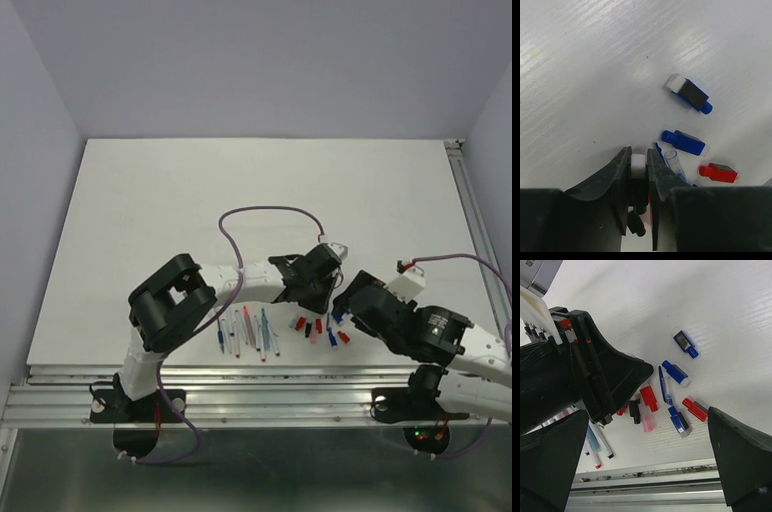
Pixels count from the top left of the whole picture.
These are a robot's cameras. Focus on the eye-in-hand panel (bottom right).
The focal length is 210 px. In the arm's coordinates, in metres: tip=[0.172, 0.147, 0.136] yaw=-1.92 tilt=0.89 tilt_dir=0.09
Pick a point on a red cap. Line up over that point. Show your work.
Red cap: pixel (648, 398)
Going straight down, the gripper lands at: (694, 394)
Error right in the picture ≈ -0.056 m
Error up in the picture ≈ -0.005 m
Picture right, in the arm's axes = (cos(yaw), sin(yaw)) = (cos(-1.92), sin(-1.92)) = (-0.342, -0.940)
Picture up, in the arm's axes = (-sin(yaw), cos(yaw)) = (0.940, -0.342)
Move = error right × picture right + error up × picture up = -0.056 × (-0.342, -0.940) + (-0.005) × (0.940, -0.342) = (0.014, 0.054) m
Target = tip + move = (0.172, 0.147) + (0.014, 0.054) = (0.186, 0.201) m
Length of the move = √(0.014² + 0.054²) = 0.056 m
Already lined up (within 0.02 m)? 0.056 ≥ 0.02, so no
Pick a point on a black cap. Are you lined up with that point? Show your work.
Black cap: pixel (635, 411)
Going straight down, the gripper lands at: (694, 394)
Error right in the picture ≈ -0.077 m
Error up in the picture ≈ -0.025 m
Picture right, in the arm's axes = (cos(yaw), sin(yaw)) = (cos(-1.92), sin(-1.92)) = (-0.342, -0.940)
Picture up, in the arm's axes = (-sin(yaw), cos(yaw)) = (0.940, -0.342)
Move = error right × picture right + error up × picture up = -0.077 × (-0.342, -0.940) + (-0.025) × (0.940, -0.342) = (0.003, 0.081) m
Target = tip + move = (0.172, 0.147) + (0.003, 0.081) = (0.175, 0.228) m
Length of the move = √(0.003² + 0.081²) = 0.081 m
Lined up (within 0.02 m)? 0.081 ≥ 0.02, so no
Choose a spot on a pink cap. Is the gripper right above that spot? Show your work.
Pink cap: pixel (647, 420)
Going straight down, the gripper lands at: (694, 394)
Error right in the picture ≈ -0.060 m
Error up in the picture ≈ -0.036 m
Picture right, in the arm's axes = (cos(yaw), sin(yaw)) = (cos(-1.92), sin(-1.92)) = (-0.342, -0.940)
Picture up, in the arm's axes = (-sin(yaw), cos(yaw)) = (0.940, -0.342)
Move = error right × picture right + error up × picture up = -0.060 × (-0.342, -0.940) + (-0.036) × (0.940, -0.342) = (-0.013, 0.069) m
Target = tip + move = (0.172, 0.147) + (-0.013, 0.069) = (0.159, 0.216) m
Length of the move = √((-0.013)² + 0.069²) = 0.070 m
Lined up (within 0.02 m)? 0.070 ≥ 0.02, so no
